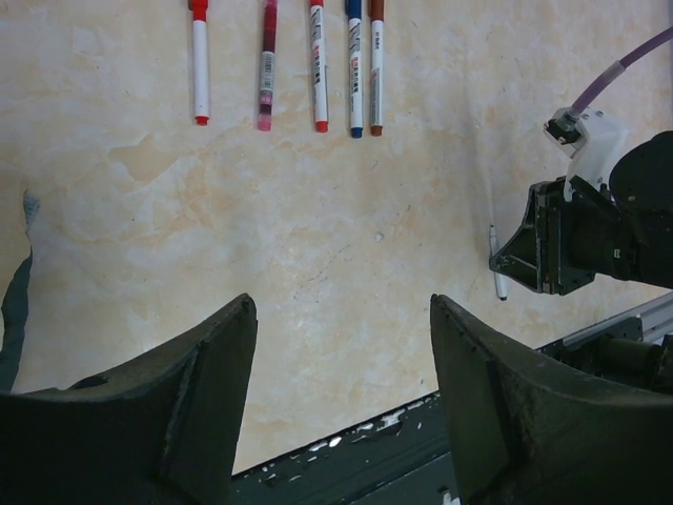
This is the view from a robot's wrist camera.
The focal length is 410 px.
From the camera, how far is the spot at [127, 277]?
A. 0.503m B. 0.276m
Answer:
B. 0.276m
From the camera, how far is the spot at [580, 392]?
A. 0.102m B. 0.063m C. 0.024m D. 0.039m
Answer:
B. 0.063m
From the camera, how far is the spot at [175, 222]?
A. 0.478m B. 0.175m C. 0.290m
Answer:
C. 0.290m
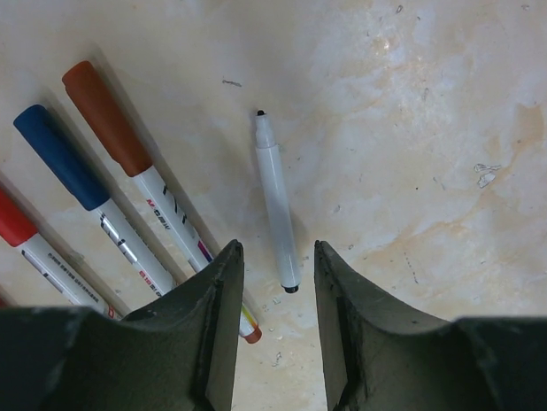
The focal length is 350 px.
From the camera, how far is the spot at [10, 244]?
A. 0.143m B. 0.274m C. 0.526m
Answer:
A. 0.143m
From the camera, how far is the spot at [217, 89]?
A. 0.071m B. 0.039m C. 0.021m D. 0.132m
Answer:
D. 0.132m
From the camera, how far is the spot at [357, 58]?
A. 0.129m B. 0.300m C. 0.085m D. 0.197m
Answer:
A. 0.129m
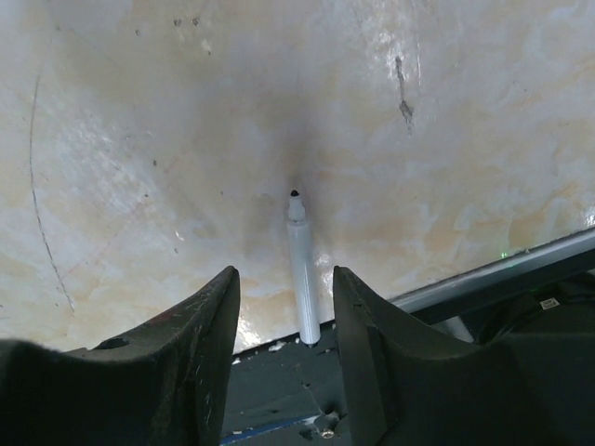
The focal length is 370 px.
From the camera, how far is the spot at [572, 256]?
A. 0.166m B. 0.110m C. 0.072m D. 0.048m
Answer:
A. 0.166m
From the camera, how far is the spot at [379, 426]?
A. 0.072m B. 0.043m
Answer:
A. 0.072m
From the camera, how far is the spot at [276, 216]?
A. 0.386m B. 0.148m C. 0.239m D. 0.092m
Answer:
B. 0.148m
